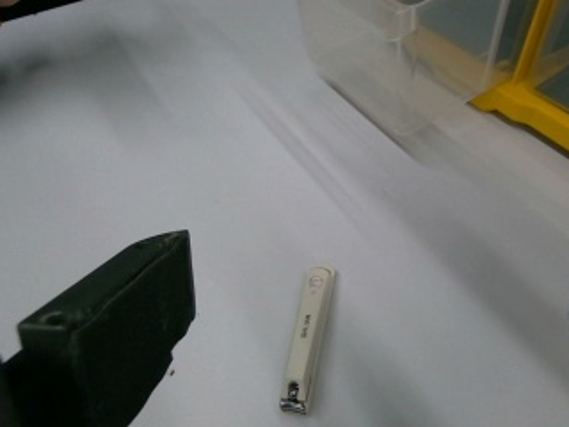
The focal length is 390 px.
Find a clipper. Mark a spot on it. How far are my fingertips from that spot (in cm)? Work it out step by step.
Where the fingertips would meet: pixel (372, 243), depth ~ 11.2 cm
Clipper: pixel (310, 342), depth ~ 17.5 cm
Ahead = object depth - fingertip depth = 17.5 - 11.2 = 6.3 cm
Right of the fingertips ~ -2.3 cm
Down from the fingertips ~ 5.0 cm
Straight-line distance = sqrt(ahead**2 + right**2 + down**2) = sqrt(6.3**2 + (-2.3)**2 + 5.0**2) = 8.4 cm
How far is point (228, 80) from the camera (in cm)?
31.4
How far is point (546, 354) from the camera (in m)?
0.175
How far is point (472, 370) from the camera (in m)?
0.173
